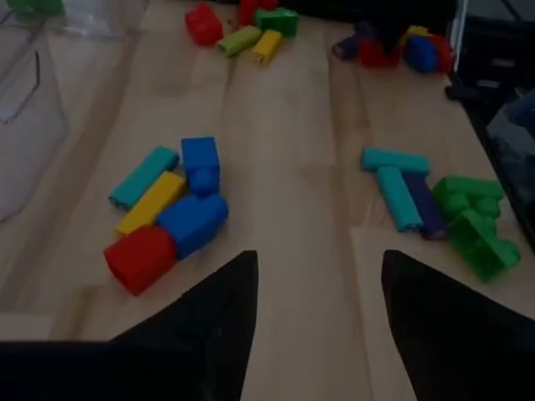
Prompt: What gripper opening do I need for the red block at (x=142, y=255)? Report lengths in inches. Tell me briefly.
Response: Roughly 1.9 inches.

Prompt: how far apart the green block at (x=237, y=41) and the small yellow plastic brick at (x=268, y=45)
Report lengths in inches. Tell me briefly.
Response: About 1.7 inches apart.

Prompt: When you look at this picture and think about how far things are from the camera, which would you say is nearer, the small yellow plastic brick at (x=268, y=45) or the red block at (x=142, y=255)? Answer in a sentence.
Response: The red block is the nearer one.

